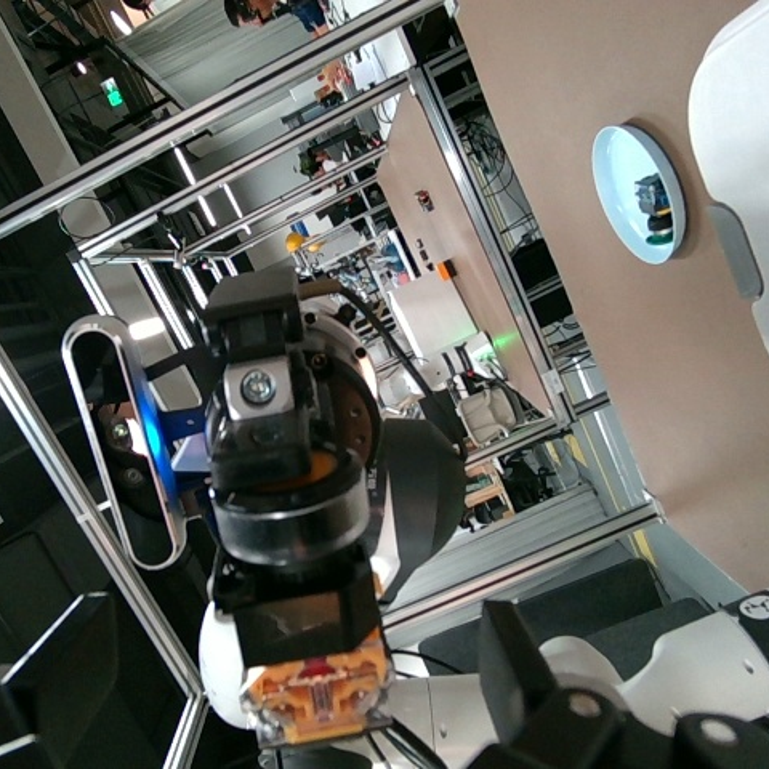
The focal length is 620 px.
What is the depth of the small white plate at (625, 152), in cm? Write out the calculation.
Actual size ≈ 17.4 cm
Edge pixels: (618, 126), (663, 262)
Apparent size = √((663 - 618)² + (262 - 126)²) = 143 px
Distance = focal length · actual size / apparent size = 620 · 17.4 / 143 = 75.4 cm
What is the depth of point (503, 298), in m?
1.990
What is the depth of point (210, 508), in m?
0.305
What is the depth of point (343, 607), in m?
0.205
